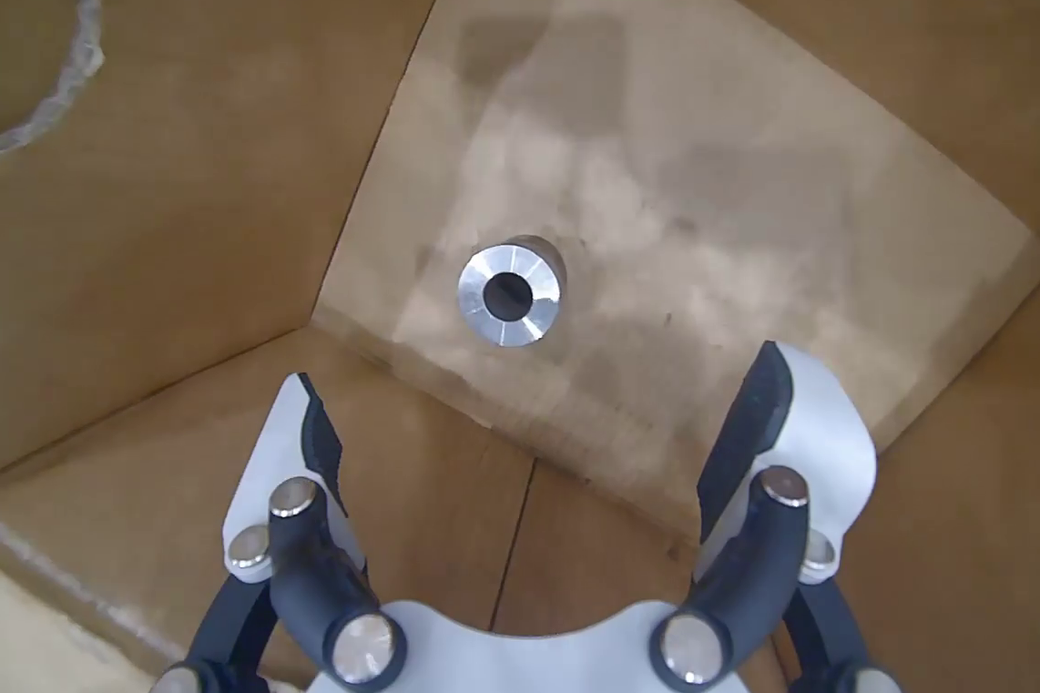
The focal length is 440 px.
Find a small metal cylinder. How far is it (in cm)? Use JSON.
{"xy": [511, 295], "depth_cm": 17.4}
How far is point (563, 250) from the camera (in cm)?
21.1
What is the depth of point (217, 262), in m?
0.156
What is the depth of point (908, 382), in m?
0.206
